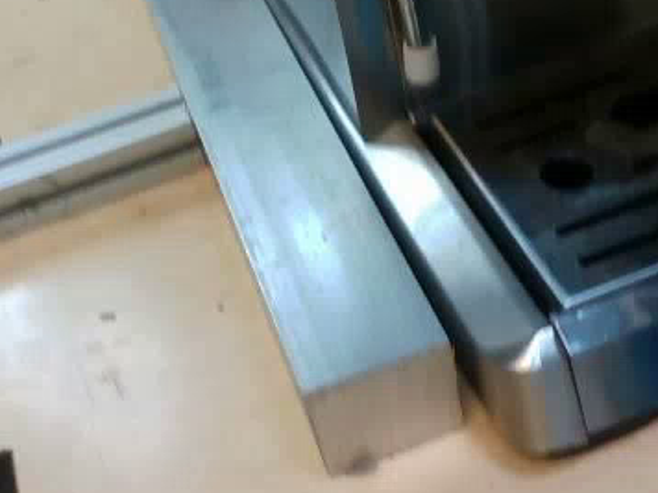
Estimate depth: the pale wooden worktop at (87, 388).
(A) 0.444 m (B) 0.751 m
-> (A)
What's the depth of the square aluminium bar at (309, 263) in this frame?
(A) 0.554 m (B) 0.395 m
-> (B)
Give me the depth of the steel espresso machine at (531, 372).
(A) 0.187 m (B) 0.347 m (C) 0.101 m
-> (B)
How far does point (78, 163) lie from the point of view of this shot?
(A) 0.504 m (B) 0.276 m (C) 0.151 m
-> (A)
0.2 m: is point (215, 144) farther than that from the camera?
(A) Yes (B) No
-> (A)
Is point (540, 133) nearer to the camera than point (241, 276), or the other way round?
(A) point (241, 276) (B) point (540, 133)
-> (B)
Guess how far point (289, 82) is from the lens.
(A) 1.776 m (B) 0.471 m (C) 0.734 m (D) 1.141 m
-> (B)
